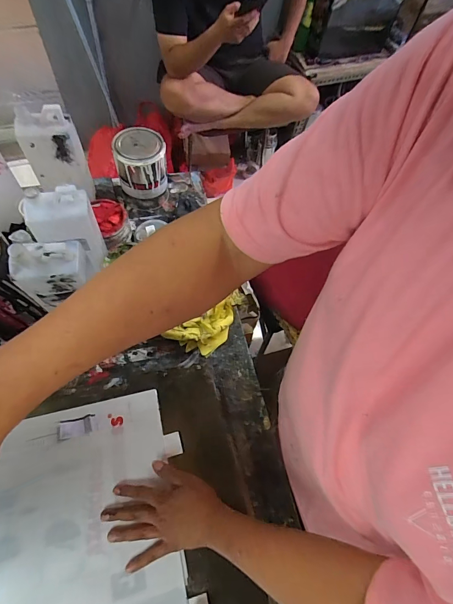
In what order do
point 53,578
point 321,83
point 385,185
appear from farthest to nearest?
point 321,83
point 53,578
point 385,185

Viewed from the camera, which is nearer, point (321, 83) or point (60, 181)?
point (60, 181)

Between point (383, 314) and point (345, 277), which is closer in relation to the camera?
point (383, 314)

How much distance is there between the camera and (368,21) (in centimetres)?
171.7

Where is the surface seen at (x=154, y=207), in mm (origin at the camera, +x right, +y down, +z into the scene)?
(-174, -229, 809)

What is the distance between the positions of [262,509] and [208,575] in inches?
4.86

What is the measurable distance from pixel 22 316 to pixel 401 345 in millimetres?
597

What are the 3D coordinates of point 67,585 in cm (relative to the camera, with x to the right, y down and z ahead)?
(-23.0, 40.9, 48.1)

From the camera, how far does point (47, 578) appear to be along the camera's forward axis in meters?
0.483

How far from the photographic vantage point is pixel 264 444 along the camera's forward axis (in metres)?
0.600

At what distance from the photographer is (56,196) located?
0.521 meters

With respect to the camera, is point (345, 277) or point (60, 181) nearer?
point (345, 277)

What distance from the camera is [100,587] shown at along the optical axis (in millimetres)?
484

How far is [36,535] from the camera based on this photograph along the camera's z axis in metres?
0.504

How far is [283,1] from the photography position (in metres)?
1.548

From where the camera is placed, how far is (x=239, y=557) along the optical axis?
1.338 feet

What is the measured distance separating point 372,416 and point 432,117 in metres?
0.214

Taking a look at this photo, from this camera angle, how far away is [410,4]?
68.01 inches

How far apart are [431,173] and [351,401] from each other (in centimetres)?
18.6

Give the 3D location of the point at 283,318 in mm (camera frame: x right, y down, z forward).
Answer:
(155, 45, 899)

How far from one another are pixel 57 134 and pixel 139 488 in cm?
63.3

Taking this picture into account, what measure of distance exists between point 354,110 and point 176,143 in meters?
1.967

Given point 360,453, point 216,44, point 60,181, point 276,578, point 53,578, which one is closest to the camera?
point 360,453
